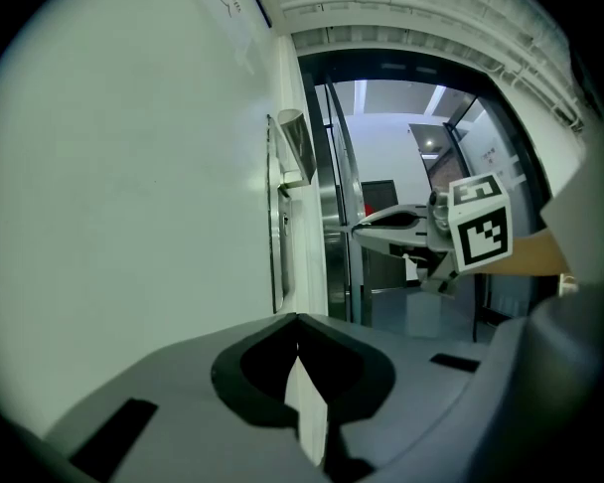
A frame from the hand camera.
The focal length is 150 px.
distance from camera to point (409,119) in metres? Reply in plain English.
2.84 meters or so.
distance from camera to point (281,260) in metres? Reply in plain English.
0.21 meters or so.
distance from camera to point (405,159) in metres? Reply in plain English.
2.83 meters or so.
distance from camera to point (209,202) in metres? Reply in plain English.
0.10 meters or so.
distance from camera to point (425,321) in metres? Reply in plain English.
1.40 meters or so.
